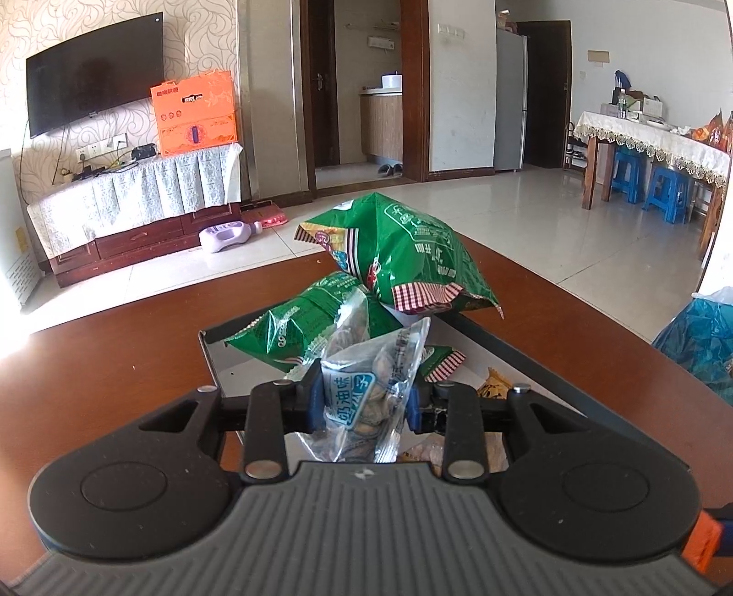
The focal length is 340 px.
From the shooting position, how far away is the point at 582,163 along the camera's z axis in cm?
330.2

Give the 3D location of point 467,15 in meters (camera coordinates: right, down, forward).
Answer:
(0.866, -2.265, 2.062)

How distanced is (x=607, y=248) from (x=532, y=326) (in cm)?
175.2

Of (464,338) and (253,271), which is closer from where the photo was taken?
(464,338)

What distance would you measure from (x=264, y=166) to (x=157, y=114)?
2.746 feet

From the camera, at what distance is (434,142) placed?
2551 mm

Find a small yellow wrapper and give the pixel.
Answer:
(493, 383)

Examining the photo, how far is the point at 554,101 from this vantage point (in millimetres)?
3253

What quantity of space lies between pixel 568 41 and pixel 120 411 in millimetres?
4802

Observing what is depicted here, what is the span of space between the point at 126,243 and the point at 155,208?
25.2cm

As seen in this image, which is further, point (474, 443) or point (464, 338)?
point (464, 338)

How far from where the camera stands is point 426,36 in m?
2.043

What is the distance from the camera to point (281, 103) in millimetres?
1862

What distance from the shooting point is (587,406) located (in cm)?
17.7

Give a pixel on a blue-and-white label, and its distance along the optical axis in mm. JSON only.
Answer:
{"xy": [367, 390], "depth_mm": 121}

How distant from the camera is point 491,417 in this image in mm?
90

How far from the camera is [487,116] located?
2.672 meters

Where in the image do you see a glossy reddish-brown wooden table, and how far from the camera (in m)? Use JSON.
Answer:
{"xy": [115, 349], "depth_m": 0.274}

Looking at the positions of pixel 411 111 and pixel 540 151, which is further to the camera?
pixel 540 151

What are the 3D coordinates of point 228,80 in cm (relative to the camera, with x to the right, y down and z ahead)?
(-63.5, -97.3, 130.2)
